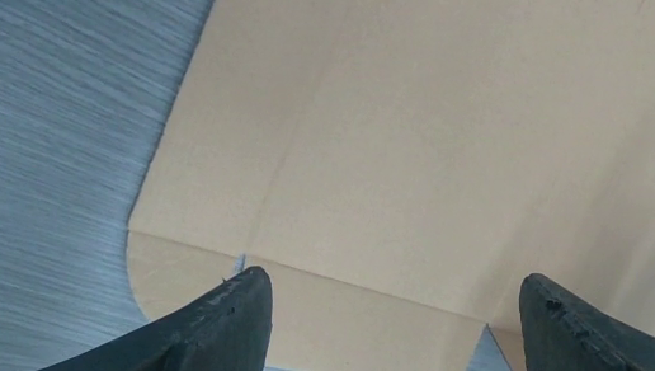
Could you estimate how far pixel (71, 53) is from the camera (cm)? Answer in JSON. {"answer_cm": 26.3}
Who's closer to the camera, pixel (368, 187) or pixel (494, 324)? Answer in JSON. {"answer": "pixel (368, 187)"}
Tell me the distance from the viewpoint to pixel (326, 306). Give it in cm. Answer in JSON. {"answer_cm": 33.5}
